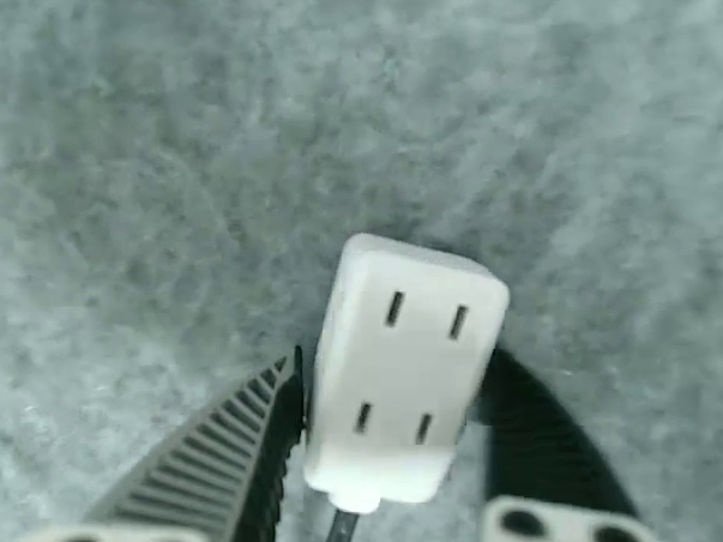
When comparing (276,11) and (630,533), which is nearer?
(630,533)

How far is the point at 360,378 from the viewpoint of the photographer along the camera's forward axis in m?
0.100

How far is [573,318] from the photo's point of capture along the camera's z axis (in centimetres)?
11.8

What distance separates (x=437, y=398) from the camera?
0.101 m

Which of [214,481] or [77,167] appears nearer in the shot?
[214,481]

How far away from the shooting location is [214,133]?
0.359 feet

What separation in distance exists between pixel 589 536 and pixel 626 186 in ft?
0.221

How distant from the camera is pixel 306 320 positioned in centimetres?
12.1

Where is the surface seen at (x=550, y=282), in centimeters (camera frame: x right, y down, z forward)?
(4.0, 0.2, 11.5)

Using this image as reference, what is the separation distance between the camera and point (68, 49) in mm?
106

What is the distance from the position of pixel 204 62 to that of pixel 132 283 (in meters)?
0.051

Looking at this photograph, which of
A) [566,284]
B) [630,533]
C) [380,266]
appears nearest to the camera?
[630,533]

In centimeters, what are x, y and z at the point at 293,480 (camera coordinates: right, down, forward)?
(-1.7, 5.3, 13.6)

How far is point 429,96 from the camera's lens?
0.104 m

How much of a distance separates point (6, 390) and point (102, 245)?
0.160ft

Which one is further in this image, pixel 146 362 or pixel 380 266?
pixel 146 362

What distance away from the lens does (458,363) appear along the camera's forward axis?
0.099 metres

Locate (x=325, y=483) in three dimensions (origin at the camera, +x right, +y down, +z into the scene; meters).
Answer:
(-0.007, 0.042, 0.107)

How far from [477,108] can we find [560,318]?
1.91 inches

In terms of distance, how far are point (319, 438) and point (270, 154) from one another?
5.7cm

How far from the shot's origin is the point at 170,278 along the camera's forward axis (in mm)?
120

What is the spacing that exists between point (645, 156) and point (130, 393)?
0.411 ft

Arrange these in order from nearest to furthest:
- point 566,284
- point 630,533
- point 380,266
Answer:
point 630,533 → point 380,266 → point 566,284
